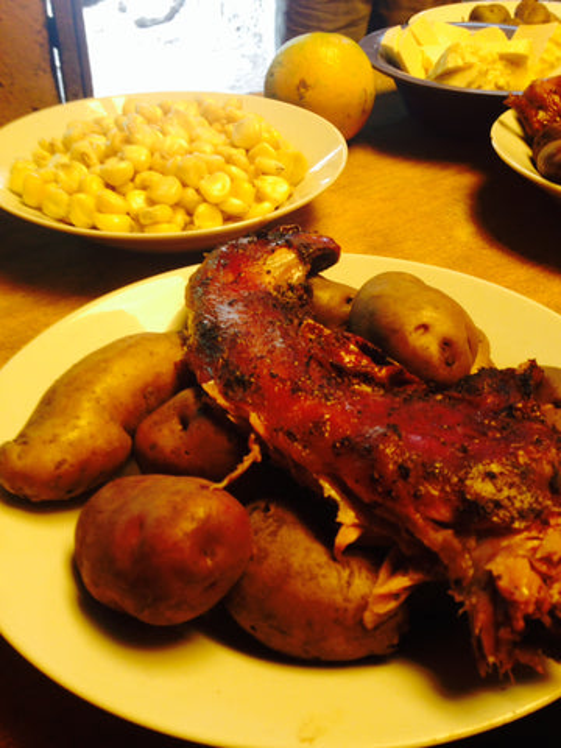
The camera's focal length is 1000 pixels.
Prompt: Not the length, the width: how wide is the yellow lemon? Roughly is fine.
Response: 8 cm.

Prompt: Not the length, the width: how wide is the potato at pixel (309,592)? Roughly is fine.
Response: 5 cm.

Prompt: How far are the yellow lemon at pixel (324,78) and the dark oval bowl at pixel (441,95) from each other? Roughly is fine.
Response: 8 cm.

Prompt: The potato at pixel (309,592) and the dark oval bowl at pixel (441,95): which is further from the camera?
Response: The dark oval bowl.

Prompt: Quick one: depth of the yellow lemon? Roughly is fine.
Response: 70 cm.

